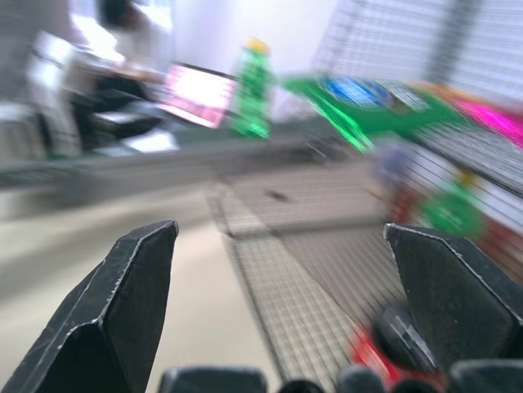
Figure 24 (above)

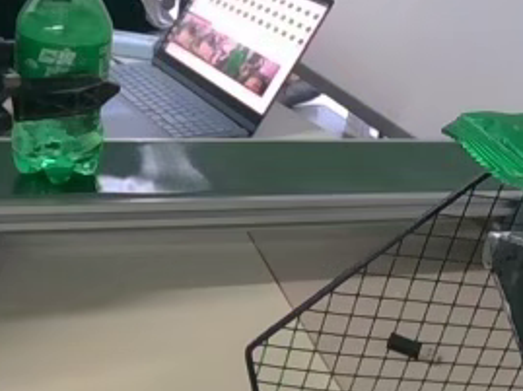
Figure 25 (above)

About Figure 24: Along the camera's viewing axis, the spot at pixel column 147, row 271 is 76 mm out.
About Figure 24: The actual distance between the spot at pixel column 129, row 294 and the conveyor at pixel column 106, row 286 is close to 5 mm.
